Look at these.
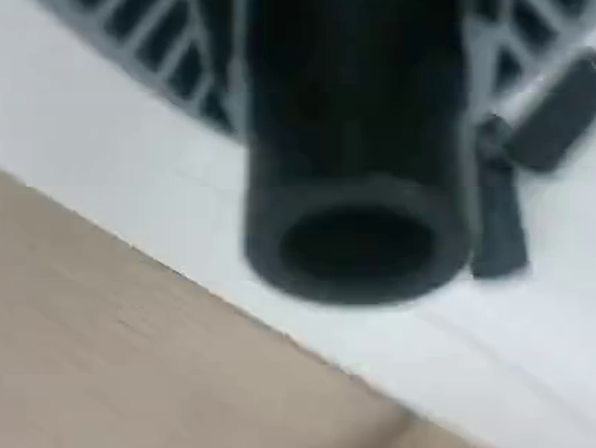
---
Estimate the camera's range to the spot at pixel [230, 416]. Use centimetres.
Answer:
35.2 centimetres
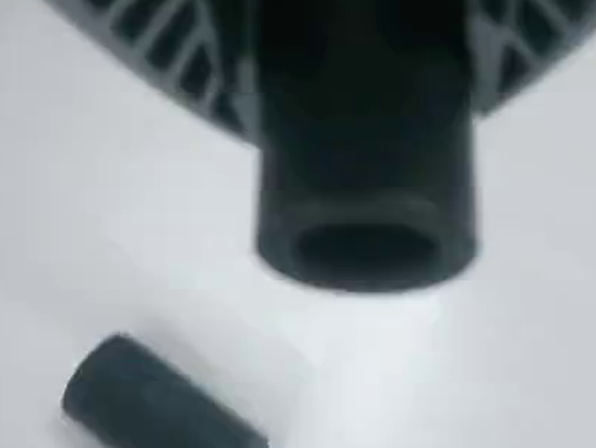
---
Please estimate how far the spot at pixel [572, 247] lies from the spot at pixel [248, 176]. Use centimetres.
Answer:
12.6 centimetres
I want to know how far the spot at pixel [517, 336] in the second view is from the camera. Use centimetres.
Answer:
25.9 centimetres
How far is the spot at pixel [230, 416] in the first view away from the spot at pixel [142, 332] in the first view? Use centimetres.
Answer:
6.6 centimetres
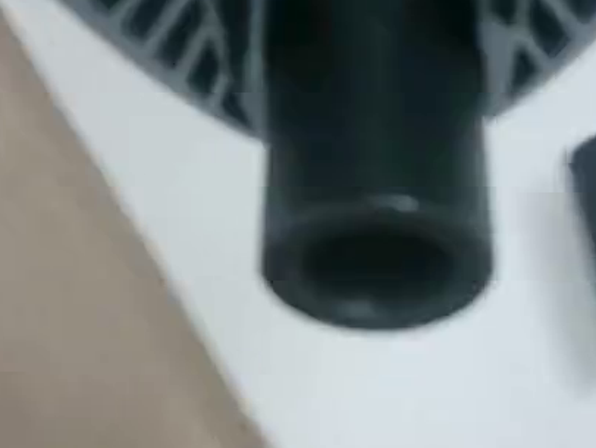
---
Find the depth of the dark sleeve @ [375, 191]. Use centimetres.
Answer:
10.0 centimetres
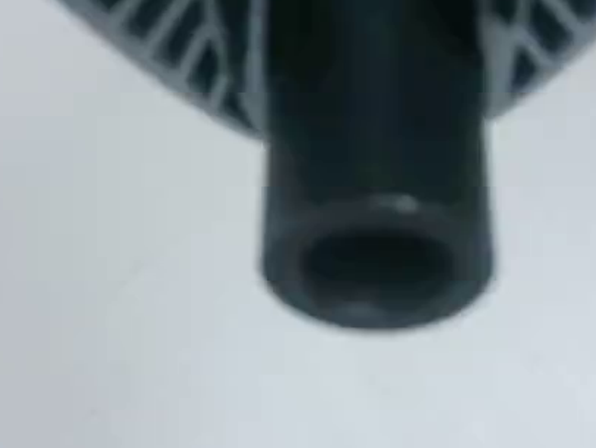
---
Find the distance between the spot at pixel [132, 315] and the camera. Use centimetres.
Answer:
29.6 centimetres
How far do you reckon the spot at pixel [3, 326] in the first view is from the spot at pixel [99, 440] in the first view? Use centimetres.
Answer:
8.1 centimetres
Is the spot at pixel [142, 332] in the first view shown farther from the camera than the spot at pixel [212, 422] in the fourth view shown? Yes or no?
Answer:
yes
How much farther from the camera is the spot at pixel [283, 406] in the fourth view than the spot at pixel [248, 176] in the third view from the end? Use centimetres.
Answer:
5.9 centimetres
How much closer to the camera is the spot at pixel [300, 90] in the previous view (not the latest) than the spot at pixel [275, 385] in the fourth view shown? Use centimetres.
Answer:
19.9 centimetres
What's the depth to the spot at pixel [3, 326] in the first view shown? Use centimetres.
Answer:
35.9 centimetres
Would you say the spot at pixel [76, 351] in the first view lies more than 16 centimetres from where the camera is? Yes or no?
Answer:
yes
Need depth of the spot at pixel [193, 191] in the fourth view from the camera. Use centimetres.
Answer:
30.1 centimetres
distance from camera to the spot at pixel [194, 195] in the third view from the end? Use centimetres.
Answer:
25.7 centimetres
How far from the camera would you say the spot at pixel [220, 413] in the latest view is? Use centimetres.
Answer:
30.7 centimetres
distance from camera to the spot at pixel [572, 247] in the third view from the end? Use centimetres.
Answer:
25.2 centimetres
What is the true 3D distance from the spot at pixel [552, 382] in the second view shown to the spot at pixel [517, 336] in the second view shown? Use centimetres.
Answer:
2.4 centimetres
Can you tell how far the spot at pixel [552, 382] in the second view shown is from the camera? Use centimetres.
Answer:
26.1 centimetres
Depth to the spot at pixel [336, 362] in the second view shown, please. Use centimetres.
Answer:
26.5 centimetres
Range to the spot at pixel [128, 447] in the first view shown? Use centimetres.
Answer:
34.0 centimetres
